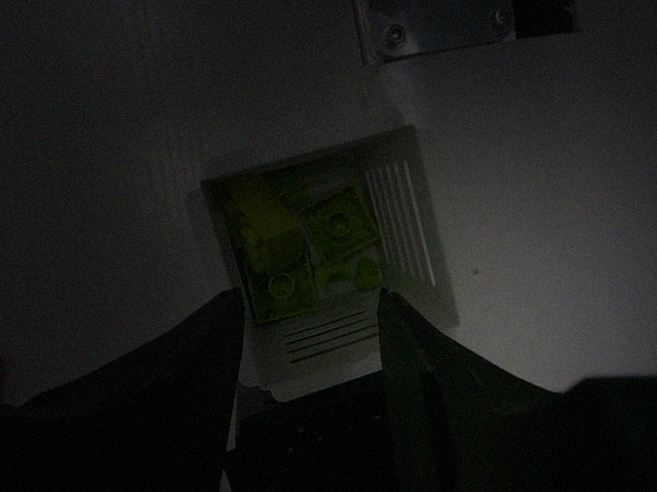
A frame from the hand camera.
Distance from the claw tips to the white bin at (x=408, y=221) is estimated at 7.5 cm.
